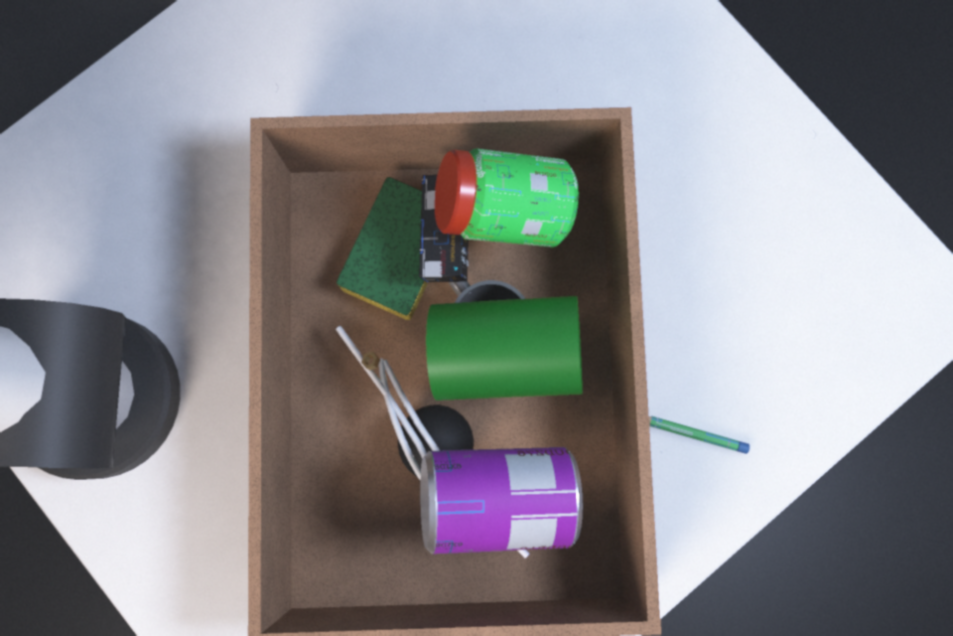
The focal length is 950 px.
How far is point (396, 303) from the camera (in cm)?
80.6
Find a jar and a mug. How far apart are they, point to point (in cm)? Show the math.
Jar: pixel (505, 197), depth ≈ 69.9 cm
Mug: pixel (504, 349), depth ≈ 68.0 cm
Gap in the image plane ≈ 11.1 cm
Depth gap = 69.9 − 68.0 = 1.9 cm
Distance = √(gap in the image plane² + depth gap²) = √(11.1² + 1.9²) = 11.3 cm
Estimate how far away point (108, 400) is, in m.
0.714
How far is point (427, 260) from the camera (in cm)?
75.6
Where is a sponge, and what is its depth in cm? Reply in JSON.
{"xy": [388, 252], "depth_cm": 81.2}
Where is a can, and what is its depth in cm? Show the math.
Location: (499, 500)
Opposite edges: (421, 502), (582, 497)
Span in pixels = √((582 − 421)² + (502 − 497)²) = 161 px
Actual span ≈ 11.4 cm
Depth = focal length × actual span ÷ span in pixels = 950 × 11.4 ÷ 161 = 67.3 cm
